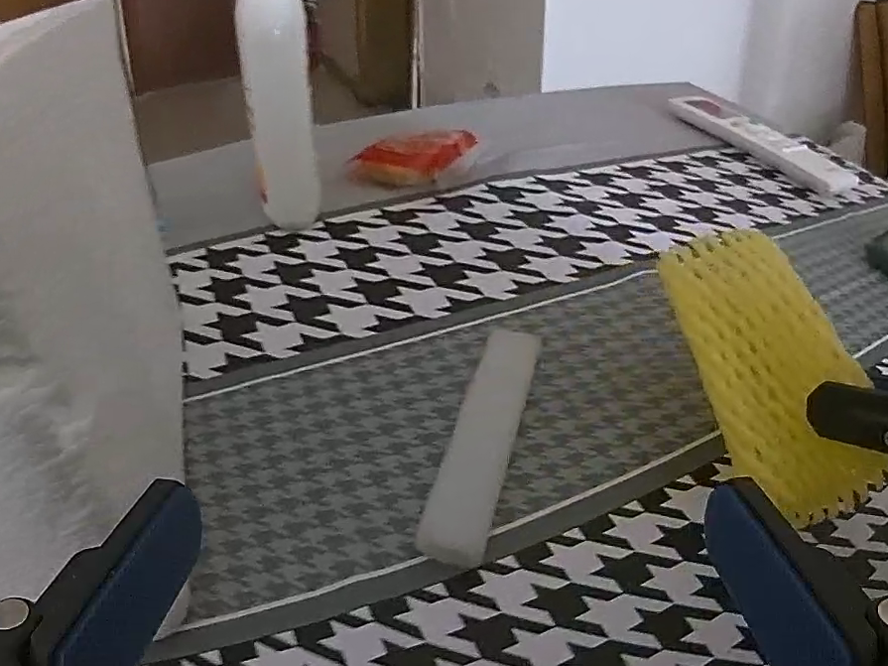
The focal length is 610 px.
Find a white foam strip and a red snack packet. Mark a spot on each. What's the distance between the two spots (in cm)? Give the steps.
White foam strip: pixel (481, 448), depth ≈ 20.8 cm
Red snack packet: pixel (414, 155), depth ≈ 38.6 cm
Offset in the image plane ≈ 15.0 cm
Depth offset = 38.6 − 20.8 = 17.8 cm
Straight-line distance = √(offset in the image plane² + depth offset²) = √(15.0² + 17.8²) = 23.3 cm
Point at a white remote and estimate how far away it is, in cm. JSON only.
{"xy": [763, 139], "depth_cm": 44.2}
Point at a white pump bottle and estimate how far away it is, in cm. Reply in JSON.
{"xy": [277, 71], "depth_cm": 29.8}
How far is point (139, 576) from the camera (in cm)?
8.1
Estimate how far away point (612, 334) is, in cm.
27.5
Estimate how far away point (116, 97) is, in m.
0.190
